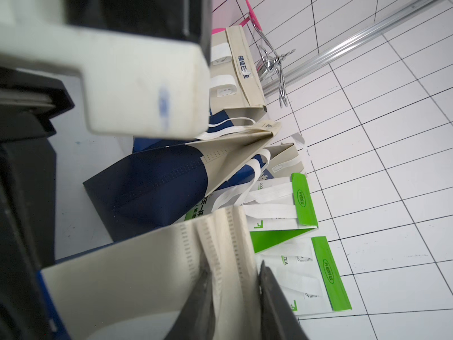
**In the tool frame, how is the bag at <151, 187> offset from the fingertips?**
10.9 cm left, then 3.8 cm down, then 14.4 cm forward

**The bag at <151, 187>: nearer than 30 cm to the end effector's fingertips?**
yes

